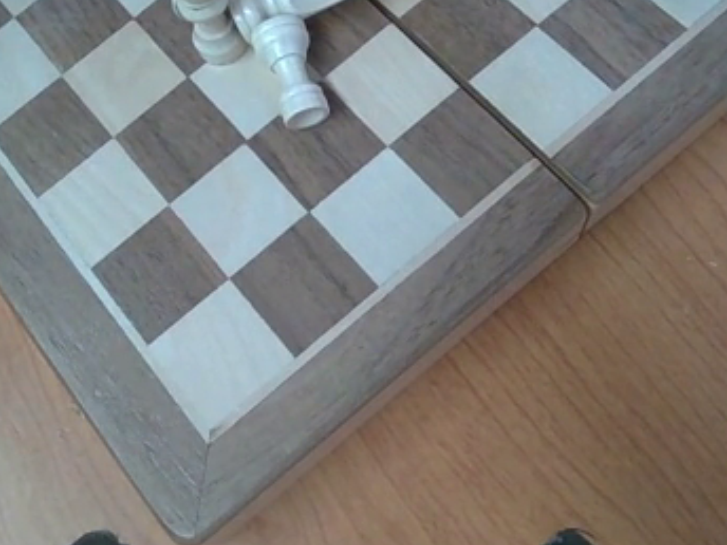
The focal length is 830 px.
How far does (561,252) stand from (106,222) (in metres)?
0.134

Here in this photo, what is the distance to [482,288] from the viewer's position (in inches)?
8.91

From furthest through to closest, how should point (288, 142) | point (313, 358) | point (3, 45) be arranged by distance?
point (3, 45) → point (288, 142) → point (313, 358)

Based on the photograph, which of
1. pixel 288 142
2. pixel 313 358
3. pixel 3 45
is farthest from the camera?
pixel 3 45

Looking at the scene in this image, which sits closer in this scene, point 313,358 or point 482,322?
point 313,358

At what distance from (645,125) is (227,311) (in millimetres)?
128

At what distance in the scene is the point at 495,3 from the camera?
25.3cm

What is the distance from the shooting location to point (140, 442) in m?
0.222

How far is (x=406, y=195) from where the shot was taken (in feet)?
0.776

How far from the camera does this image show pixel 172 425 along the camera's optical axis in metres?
0.223

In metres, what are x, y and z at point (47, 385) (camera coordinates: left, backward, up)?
(0.100, -0.256, -0.036)

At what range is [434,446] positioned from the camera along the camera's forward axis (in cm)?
23.9

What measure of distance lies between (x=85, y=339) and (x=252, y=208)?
61 mm

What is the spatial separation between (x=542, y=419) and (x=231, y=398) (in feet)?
0.290

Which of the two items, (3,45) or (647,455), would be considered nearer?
(647,455)

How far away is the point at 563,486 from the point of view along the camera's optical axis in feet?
0.763

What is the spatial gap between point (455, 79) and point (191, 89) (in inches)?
3.18

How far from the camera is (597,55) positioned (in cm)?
24.4

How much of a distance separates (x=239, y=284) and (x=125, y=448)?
55 millimetres

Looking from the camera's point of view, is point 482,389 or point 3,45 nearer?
point 482,389

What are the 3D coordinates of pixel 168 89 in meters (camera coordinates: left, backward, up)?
(0.061, -0.256, 0.057)

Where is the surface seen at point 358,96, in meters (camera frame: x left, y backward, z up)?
(0.002, -0.248, 0.052)

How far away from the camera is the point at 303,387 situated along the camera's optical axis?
22.3 centimetres
